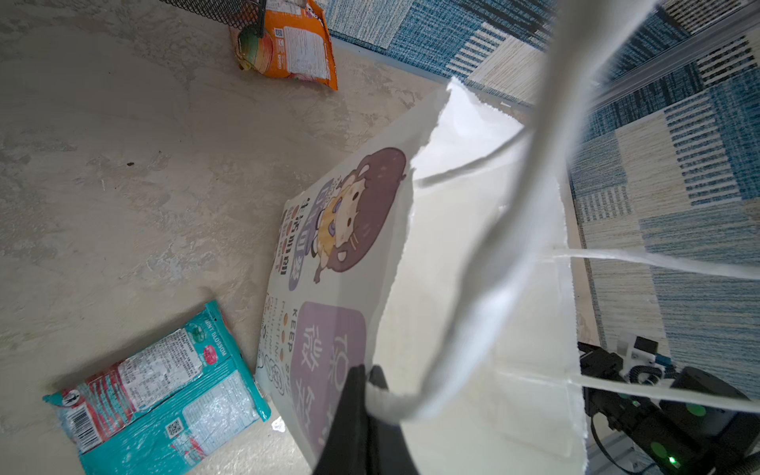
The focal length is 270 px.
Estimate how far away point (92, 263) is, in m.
0.274
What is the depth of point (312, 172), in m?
0.395
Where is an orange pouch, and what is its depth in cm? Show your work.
Location: (291, 52)
Edge pixels: (233, 45), (331, 45)
Span in the image = 331 - 233 = 98 px
Actual span ≈ 14.4 cm
Depth = focal length * actual span / span in the image = 270 * 14.4 / 98 = 39.7 cm
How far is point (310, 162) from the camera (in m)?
0.397
